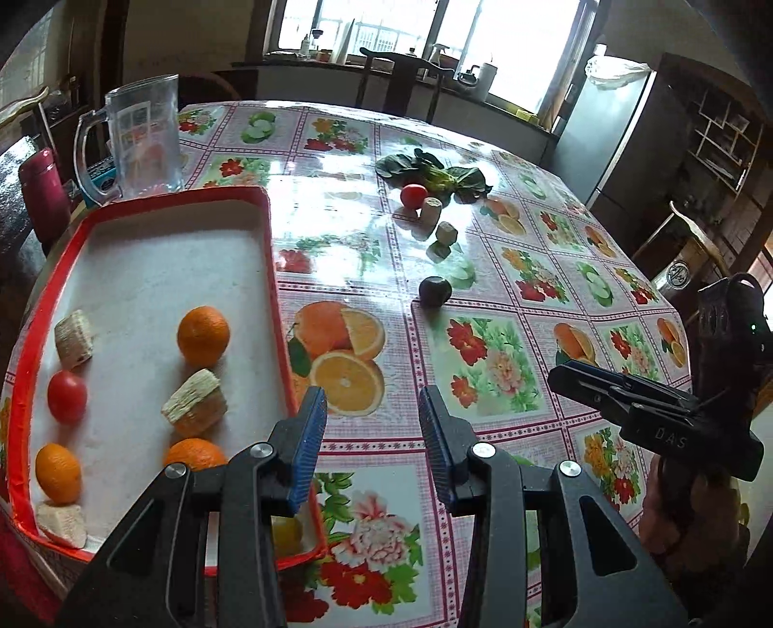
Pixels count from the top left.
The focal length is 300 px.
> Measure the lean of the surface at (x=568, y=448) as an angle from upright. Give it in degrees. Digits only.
90
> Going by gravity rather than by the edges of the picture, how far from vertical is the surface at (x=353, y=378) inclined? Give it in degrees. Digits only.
90
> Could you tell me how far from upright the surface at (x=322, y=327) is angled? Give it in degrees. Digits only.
89
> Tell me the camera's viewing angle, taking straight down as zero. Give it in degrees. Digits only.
42
